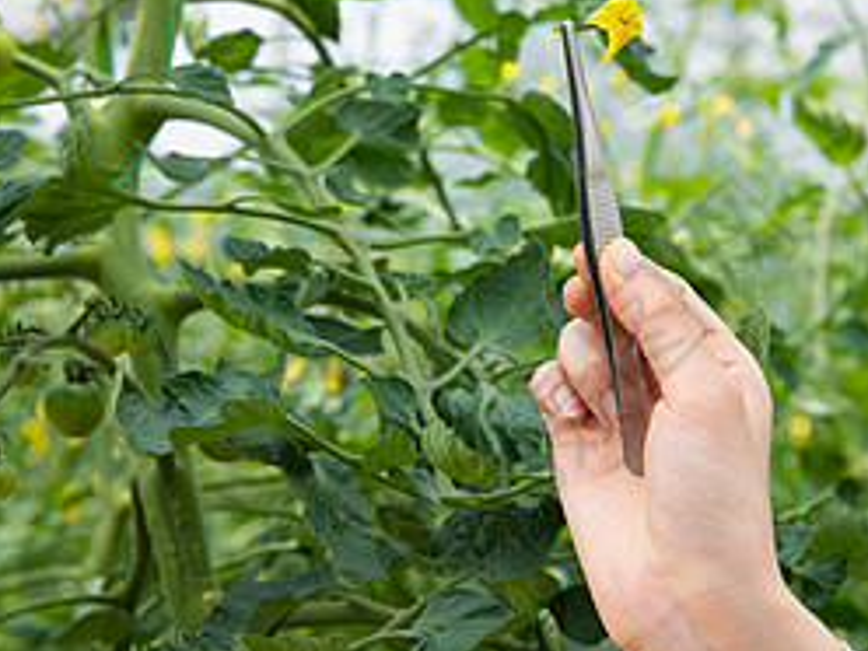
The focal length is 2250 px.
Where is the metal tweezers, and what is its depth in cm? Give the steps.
Location: (593, 246)
Edge pixels: (565, 22), (638, 474)
Apparent span = sqrt((638 - 565)^2 + (474 - 22)^2) = 458 px
Real span ≈ 13.3 cm
Depth = focal length * real span / apparent span = 2250 * 13.3 / 458 = 65.3 cm
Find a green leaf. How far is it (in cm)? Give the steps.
Location: (278, 316)
Edge pixels: (183, 278), (376, 351)
Apparent span = sqrt((376 - 183)^2 + (351 - 278)^2) = 206 px
Real span ≈ 7.2 cm
Depth = focal length * real span / apparent span = 2250 * 7.2 / 206 = 78.6 cm
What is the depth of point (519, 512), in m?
0.776
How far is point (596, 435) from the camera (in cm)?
73.2
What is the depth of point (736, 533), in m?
0.661
